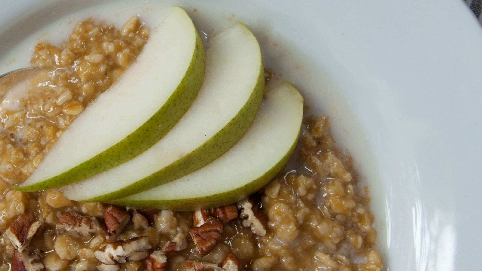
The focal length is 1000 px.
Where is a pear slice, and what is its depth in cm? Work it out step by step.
Location: (196, 125)
Opposite edges: (75, 201), (261, 57)
Apparent size = √((261 - 75)² + (201 - 57)²) = 235 px
Physical size ≈ 7.2 cm
Distance = focal length × physical size / apparent size = 1000 × 7.2 / 235 = 30.6 cm
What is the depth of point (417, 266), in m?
0.319
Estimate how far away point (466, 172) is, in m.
0.311
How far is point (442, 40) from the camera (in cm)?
30.9
